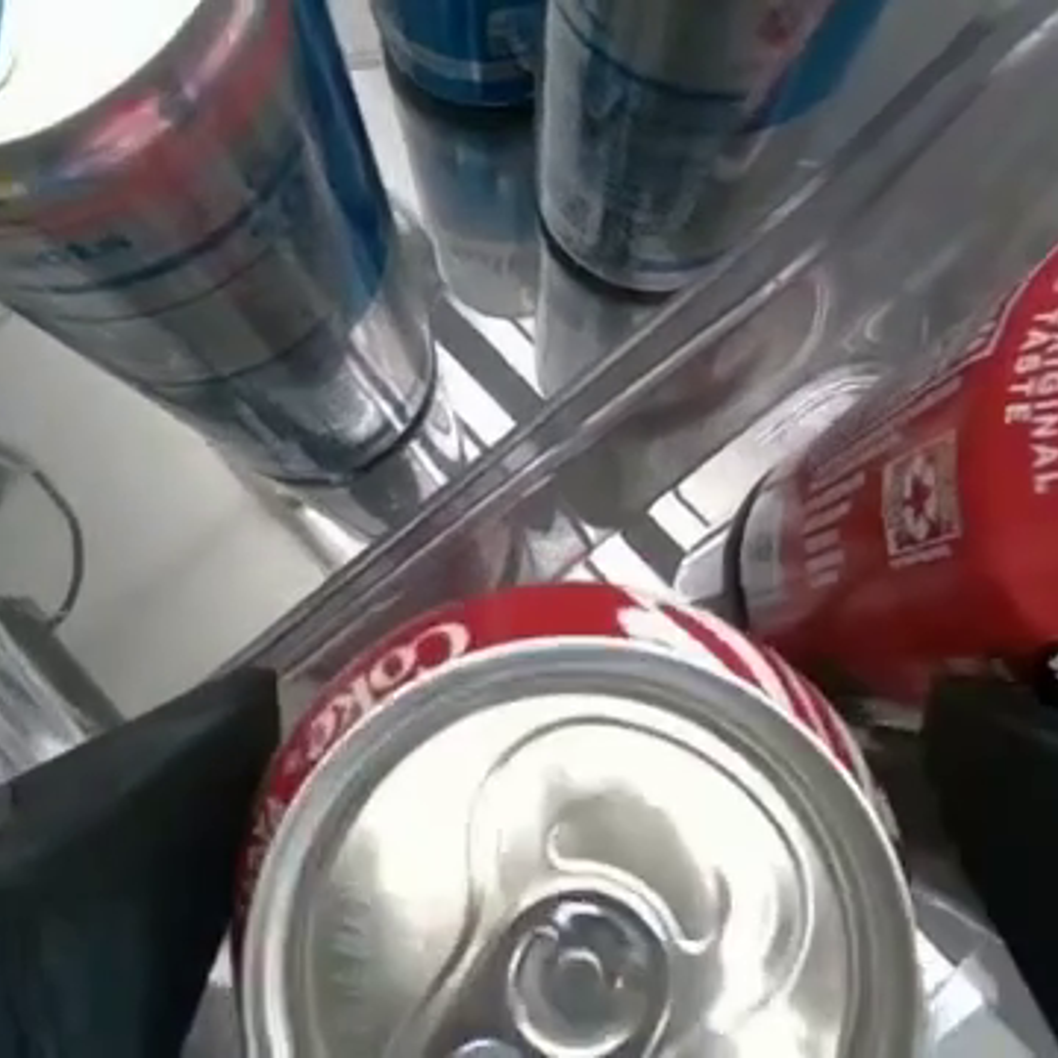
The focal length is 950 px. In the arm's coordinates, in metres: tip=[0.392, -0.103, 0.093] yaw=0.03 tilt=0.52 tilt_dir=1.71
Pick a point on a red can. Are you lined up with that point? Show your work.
Red can: pixel (556, 853)
Spot straight below the gripper: (601, 698)
Error right in the picture ~ -0.005 m
Error up in the picture ~ -0.012 m
Picture right, in the arm's axes = (cos(yaw), sin(yaw)) = (cos(0.03), sin(0.03)) = (1.000, 0.030)
Picture up, in the arm's axes = (-sin(yaw), cos(yaw)) = (-0.030, 1.000)
Move = error right * picture right + error up * picture up = -0.005 * (1.000, 0.030) + (-0.012) * (-0.030, 1.000) = (-0.005, -0.012) m
Goal = tip + move = (0.392, -0.103) + (-0.005, -0.012) = (0.387, -0.115) m
Length of the move = sqrt((-0.005)**2 + (-0.012)**2) = 0.013 m
Lined up (within 0.02 m)? 0.013 < 0.02, so yes
